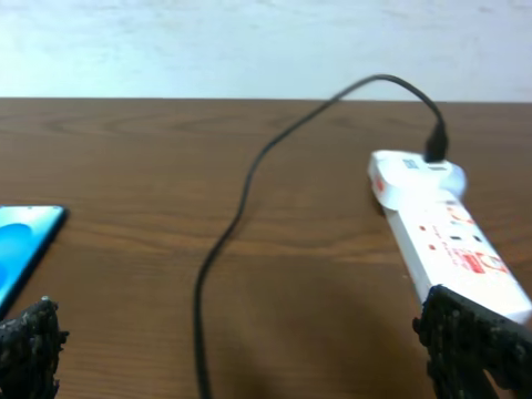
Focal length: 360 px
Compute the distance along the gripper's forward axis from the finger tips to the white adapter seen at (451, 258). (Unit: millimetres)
For the fingertips to be even with the white adapter seen at (451, 258), the arm must advance 155mm.

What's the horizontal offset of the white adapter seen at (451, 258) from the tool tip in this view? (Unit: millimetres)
The left/right gap between the gripper fingers and the white adapter seen at (451, 258) measures 166mm right.

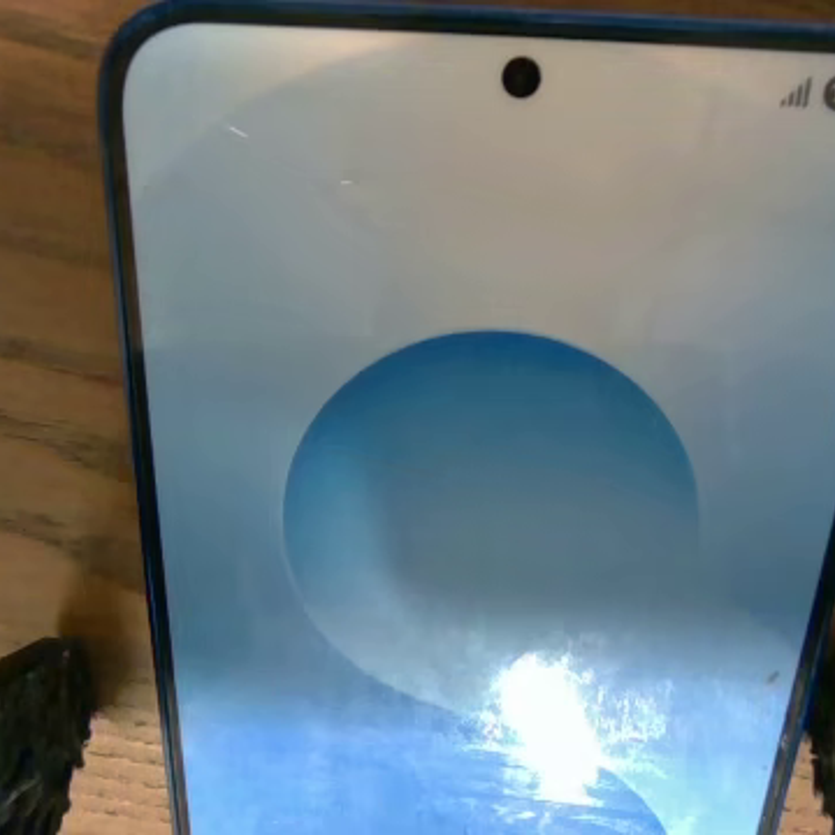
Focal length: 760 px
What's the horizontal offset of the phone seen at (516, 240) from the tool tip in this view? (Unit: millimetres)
The left/right gap between the gripper fingers and the phone seen at (516, 240) measures 6mm right.

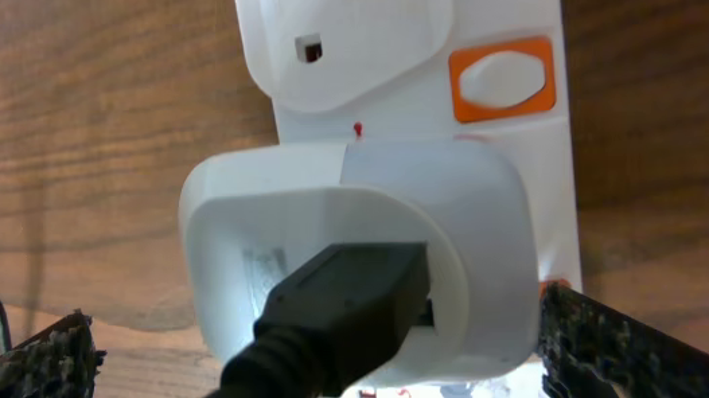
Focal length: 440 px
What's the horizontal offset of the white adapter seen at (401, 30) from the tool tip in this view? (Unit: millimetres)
The left/right gap between the gripper fingers and the white adapter seen at (401, 30) measures 22mm right.

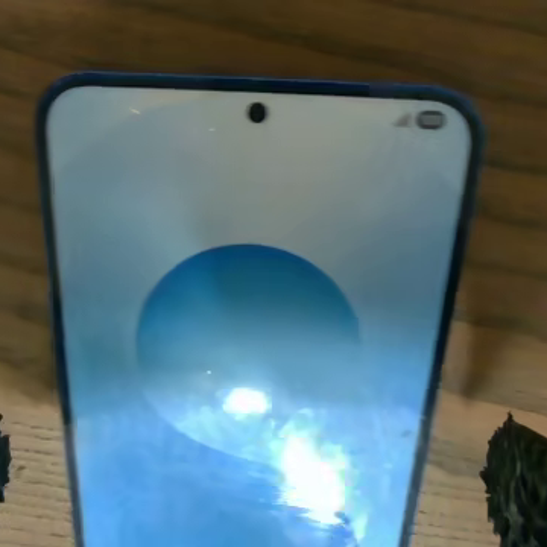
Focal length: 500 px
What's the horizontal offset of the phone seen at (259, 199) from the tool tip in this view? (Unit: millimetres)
The left/right gap between the gripper fingers and the phone seen at (259, 199) measures 2mm right.

